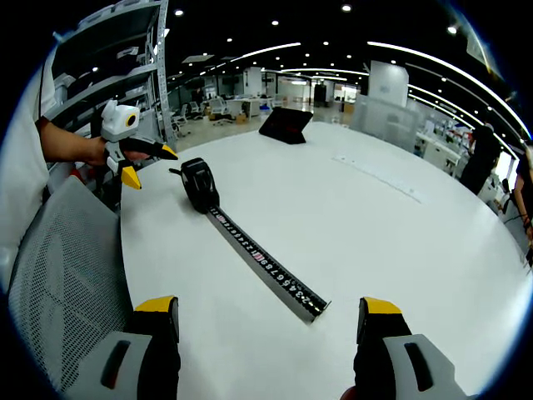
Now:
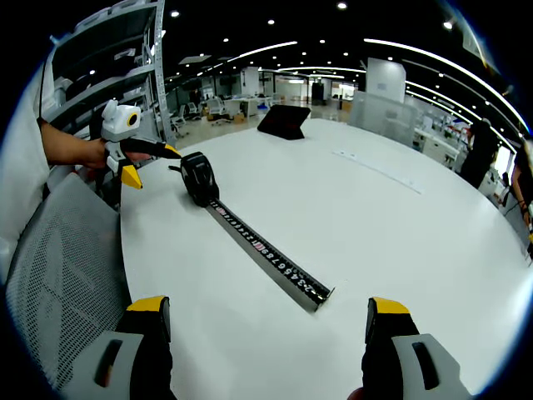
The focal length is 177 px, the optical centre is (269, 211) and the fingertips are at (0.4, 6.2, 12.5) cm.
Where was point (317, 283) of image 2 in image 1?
[314, 296]
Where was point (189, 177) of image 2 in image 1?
[189, 183]
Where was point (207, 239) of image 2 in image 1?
[206, 246]
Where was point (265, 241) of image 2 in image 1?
[264, 251]
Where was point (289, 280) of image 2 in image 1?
[287, 291]
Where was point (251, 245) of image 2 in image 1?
[251, 255]
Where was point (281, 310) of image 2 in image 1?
[278, 320]
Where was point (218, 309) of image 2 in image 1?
[218, 316]
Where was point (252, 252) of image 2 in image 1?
[252, 263]
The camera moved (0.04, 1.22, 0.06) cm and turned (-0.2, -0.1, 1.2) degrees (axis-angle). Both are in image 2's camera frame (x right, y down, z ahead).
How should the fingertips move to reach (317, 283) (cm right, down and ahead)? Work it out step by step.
Match in image 1: (314, 296)
Lens distortion: too large to triangulate
Estimated depth ≈ 16.5 cm
Right of the camera ≈ 4.9 cm
Down from the camera ≈ 7.4 cm
From the fingertips = (right, down, depth) - fingertips = (4.9, 7.4, 16.5) - (0.4, 6.2, 12.5) = (4.5, 1.2, 4.0) cm
Would the fingertips close on that exact spot? no
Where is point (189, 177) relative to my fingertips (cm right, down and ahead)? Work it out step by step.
Match in image 1: (189, 183)
Lens distortion: small
Corrected for the turn = (189, 183) rotated by (0.2, 0.1, -1.2) degrees = (189, 184)
Shift in y = 184 - 177 = 7 px, too small to triangulate
Estimated depth ≈ 27.5 cm
Right of the camera ≈ -13.6 cm
Down from the camera ≈ -5.9 cm
From the fingertips = (right, down, depth) - fingertips = (-13.6, -5.9, 27.5) - (0.4, 6.2, 12.5) = (-14.0, -12.1, 15.0) cm
Would the fingertips close on that exact spot? no
